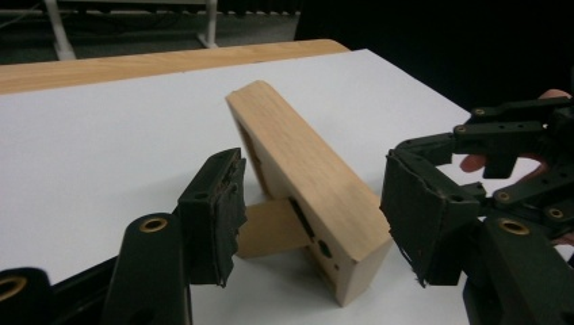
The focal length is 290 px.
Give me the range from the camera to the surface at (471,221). approximately 6.9 centimeters
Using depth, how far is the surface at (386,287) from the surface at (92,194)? approximately 24.8 centimeters
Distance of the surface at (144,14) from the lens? approximately 193.9 centimeters
